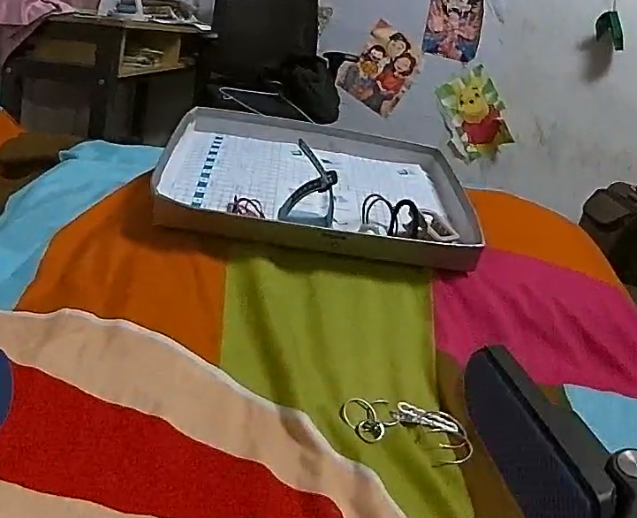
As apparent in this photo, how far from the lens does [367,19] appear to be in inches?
87.81

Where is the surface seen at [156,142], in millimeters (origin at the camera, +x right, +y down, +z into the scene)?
(-767, -549, 2468)

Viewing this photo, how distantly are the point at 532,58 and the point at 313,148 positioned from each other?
1.962 meters

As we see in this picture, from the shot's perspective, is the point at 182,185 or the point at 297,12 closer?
the point at 182,185

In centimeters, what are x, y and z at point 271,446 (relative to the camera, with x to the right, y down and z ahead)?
(-3.0, 13.3, 36.9)

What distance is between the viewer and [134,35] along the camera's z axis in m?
1.404

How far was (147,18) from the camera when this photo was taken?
5.736ft

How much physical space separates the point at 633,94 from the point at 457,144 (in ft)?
3.186

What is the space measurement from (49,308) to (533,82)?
237.5cm

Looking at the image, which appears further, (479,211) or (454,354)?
(479,211)

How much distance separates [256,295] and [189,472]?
0.665 ft

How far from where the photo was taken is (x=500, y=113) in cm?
234.3

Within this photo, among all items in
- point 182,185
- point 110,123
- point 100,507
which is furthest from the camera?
point 110,123

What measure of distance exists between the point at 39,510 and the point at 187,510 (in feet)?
0.286

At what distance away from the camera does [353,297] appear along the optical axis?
0.524 meters

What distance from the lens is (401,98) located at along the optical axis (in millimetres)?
2347

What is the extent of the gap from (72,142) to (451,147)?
1.854 metres

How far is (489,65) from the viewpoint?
2.269 metres

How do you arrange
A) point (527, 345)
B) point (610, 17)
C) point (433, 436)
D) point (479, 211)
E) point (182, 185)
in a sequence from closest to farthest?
point (433, 436)
point (527, 345)
point (182, 185)
point (479, 211)
point (610, 17)

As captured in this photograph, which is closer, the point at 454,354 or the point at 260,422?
the point at 260,422

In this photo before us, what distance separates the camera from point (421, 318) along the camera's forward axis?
0.525m

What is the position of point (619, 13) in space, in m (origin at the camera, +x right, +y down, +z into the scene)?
(1.494, -1.095, 2.124)

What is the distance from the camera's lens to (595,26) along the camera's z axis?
6.915ft
